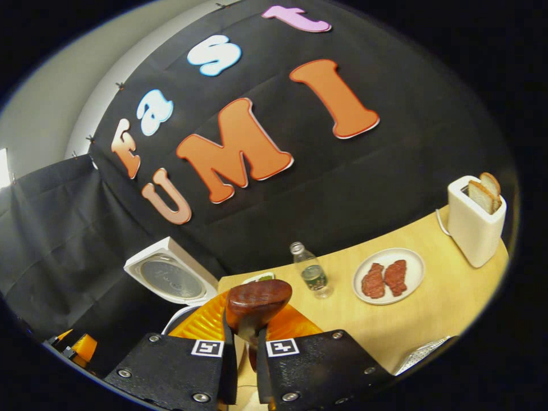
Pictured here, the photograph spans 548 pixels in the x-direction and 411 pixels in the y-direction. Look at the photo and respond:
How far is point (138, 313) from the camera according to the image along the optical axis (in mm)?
706

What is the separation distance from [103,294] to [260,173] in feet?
3.759

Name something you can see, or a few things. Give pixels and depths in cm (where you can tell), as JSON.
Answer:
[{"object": "white toaster", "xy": [475, 225]}, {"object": "small plastic bottle", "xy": [313, 277], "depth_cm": 42.3}, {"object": "wooden table", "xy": [423, 319]}, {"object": "spoon", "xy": [258, 299], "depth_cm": 7.9}, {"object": "white plate", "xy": [415, 268]}]

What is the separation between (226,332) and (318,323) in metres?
0.432

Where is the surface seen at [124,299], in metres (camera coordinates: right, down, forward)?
(-0.856, 0.645, 0.675)

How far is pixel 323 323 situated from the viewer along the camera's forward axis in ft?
1.209

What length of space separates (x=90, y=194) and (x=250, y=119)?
3.651 ft

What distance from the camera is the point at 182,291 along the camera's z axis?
0.422 metres

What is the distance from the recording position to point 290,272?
68.0cm

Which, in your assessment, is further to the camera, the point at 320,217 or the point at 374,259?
the point at 320,217

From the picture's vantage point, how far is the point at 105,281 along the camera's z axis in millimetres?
631

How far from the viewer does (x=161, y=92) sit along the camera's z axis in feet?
1.717

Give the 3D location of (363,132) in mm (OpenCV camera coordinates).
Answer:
(291, -253, 486)

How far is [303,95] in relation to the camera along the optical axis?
47.1 cm

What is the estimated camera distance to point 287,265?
73.7 cm

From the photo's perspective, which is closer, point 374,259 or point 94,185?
point 374,259

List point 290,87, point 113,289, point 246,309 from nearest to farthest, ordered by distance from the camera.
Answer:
point 246,309 → point 290,87 → point 113,289

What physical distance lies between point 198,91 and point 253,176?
0.426m
